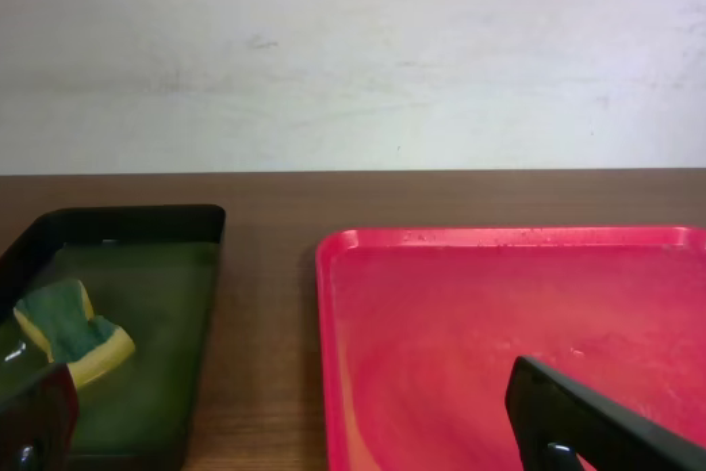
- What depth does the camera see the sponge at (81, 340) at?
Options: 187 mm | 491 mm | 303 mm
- 303 mm
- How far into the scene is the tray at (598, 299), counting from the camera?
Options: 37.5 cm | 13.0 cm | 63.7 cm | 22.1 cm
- 37.5 cm
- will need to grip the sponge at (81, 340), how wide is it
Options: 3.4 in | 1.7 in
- 1.7 in
